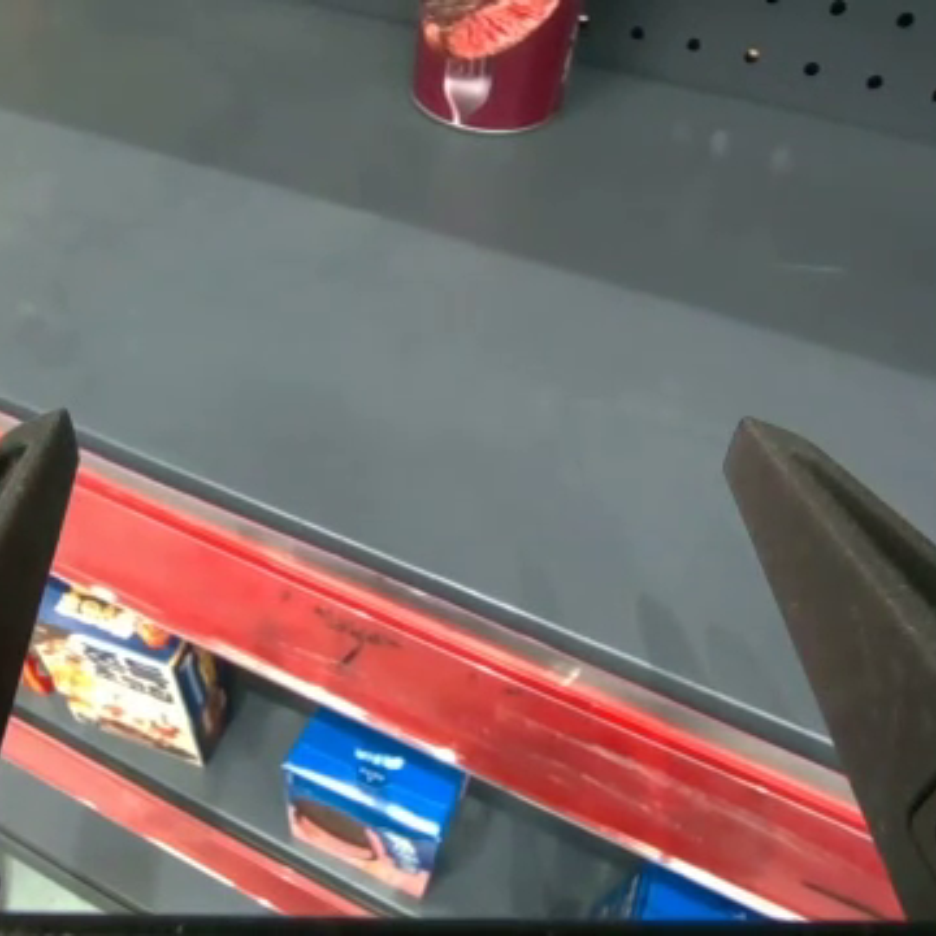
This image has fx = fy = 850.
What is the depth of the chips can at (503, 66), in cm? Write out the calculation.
True size ≈ 6.5 cm
Edges: (414, 66), (570, 66)
Size in the image = 570 - 414 = 156 px
Depth = focal length · true size / size in the image = 850 · 6.5 / 156 = 35.4 cm
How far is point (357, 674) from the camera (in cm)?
22.8
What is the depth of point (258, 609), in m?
0.23
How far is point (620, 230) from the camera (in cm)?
32.2
